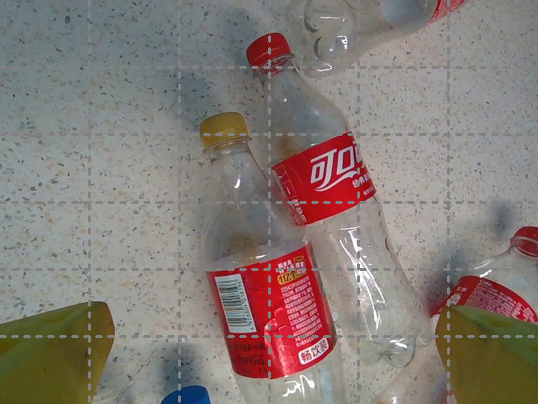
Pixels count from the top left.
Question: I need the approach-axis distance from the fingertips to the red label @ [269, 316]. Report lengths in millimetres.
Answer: ~64 mm

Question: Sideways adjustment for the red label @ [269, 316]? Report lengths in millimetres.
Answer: left: 2 mm

